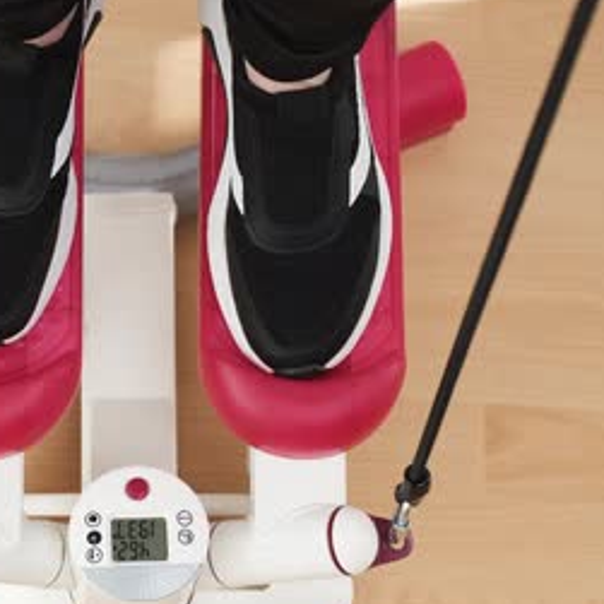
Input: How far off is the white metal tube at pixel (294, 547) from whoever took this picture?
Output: The depth is 115.7 centimetres.
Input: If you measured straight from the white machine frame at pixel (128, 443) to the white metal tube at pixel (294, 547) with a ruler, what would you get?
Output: Straight line: 18.3 centimetres.
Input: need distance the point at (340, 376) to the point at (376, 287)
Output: Just about 5.6 centimetres.
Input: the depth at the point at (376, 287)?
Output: It's 114.8 centimetres away.
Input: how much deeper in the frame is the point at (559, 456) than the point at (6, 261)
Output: 25.5 centimetres behind.
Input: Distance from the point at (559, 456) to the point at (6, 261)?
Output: About 46.9 centimetres, straight-line.
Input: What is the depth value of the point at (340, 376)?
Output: 115.8 centimetres, roughly.
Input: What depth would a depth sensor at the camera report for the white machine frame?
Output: About 130.5 centimetres.
